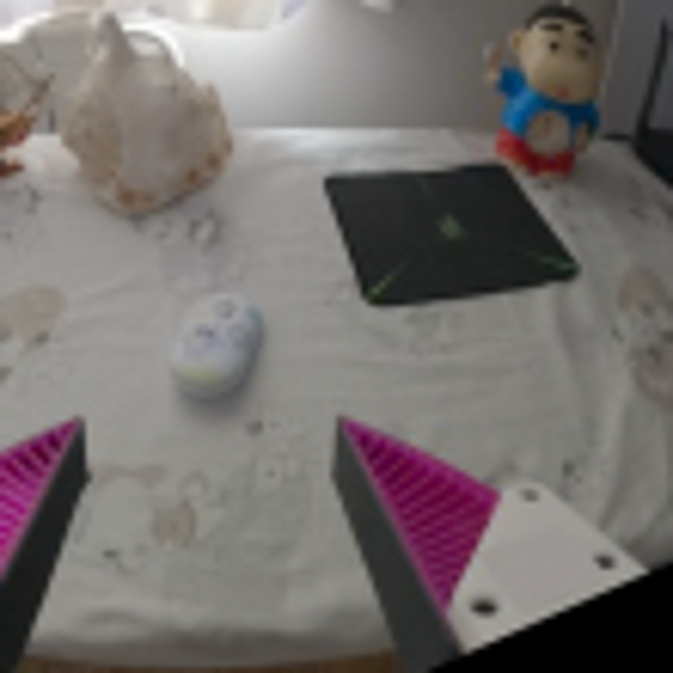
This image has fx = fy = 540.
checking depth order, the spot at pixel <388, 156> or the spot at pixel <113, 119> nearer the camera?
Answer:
The spot at pixel <113, 119>, it seems.
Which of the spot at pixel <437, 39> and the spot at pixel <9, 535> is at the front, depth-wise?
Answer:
The spot at pixel <9, 535> is closer to the camera.
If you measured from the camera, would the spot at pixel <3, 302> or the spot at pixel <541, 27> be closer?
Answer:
That's the spot at pixel <3, 302>.
